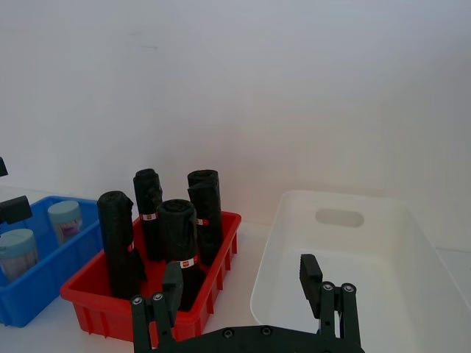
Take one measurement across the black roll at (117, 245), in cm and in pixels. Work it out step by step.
Actual span: about 3.6 cm
Edges: (104, 248), (132, 242)
Span in the image = sqrt((132 - 104)^2 + (248 - 242)^2) = 29 px
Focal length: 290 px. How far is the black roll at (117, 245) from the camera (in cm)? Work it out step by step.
Distance = focal length * actual span / span in the image = 290 * 3.6 / 29 = 36.0 cm
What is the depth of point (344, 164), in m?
0.525
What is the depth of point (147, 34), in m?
0.537
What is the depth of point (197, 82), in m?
0.544
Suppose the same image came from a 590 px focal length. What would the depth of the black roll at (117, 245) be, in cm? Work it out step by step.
Distance = focal length * actual span / span in the image = 590 * 3.6 / 29 = 73.2 cm
